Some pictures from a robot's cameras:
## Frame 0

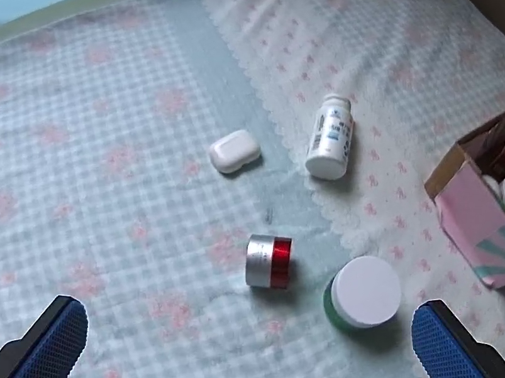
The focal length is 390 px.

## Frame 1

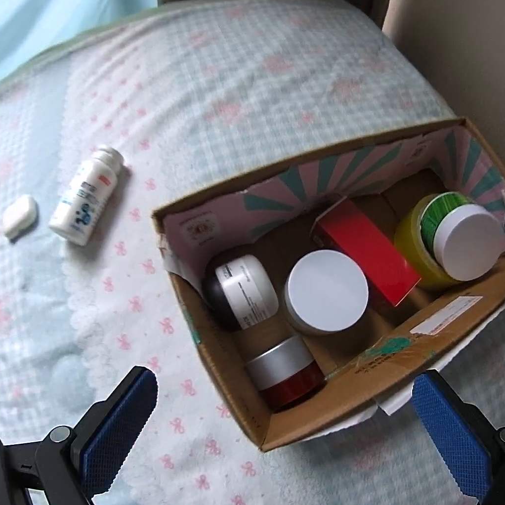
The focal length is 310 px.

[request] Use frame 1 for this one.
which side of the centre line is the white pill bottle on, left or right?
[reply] left
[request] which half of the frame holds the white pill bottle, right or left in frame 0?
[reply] right
